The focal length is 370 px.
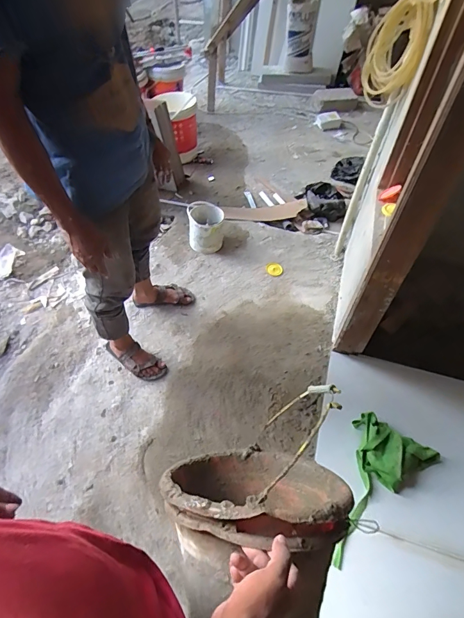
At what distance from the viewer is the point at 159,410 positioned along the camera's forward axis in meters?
1.464

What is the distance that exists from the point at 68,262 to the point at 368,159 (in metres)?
1.663

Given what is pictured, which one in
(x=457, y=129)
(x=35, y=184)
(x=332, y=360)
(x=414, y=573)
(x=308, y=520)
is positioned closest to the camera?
(x=308, y=520)

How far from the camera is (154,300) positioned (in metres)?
1.754

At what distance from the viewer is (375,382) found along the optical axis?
142.8cm

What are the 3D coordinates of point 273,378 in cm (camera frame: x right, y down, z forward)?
(17.2, 29.5, 157.4)

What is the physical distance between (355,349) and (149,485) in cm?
96.0

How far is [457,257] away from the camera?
186.4 cm

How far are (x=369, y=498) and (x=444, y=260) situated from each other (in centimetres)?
124.4

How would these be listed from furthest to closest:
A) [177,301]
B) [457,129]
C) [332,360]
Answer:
[177,301] → [332,360] → [457,129]

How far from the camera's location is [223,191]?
8.591 feet

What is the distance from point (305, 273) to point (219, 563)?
5.403 ft

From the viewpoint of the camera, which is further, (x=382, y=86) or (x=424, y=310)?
(x=424, y=310)

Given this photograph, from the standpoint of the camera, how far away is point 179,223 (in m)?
2.211

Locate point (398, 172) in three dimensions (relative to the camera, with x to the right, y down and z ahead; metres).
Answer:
(0.623, -0.513, 1.386)

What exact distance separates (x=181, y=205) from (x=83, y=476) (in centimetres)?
165.0

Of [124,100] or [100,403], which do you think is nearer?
[124,100]

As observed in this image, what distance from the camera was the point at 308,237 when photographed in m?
2.149

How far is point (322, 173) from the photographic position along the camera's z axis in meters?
2.738

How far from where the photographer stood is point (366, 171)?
170.7cm

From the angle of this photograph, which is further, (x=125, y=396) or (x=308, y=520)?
(x=125, y=396)

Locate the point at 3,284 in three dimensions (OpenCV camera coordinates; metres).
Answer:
(-1.277, -0.140, 1.979)

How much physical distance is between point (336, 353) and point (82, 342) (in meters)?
1.149
